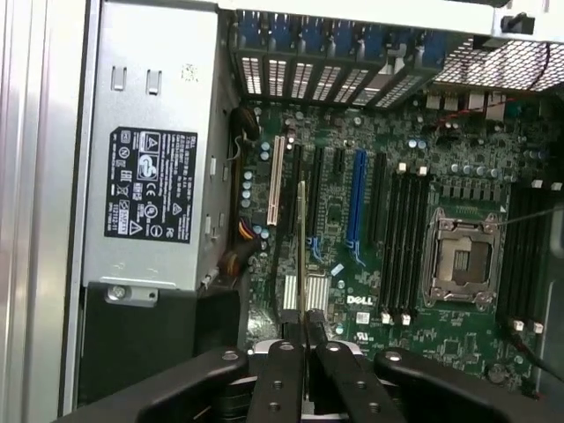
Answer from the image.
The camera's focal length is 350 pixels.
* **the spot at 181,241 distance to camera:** 20 cm.
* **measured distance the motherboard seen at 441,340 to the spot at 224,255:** 25 cm.
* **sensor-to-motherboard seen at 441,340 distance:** 36 cm.
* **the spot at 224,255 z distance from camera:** 29 cm.
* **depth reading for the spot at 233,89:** 29 cm.
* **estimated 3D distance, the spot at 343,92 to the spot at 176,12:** 16 cm.
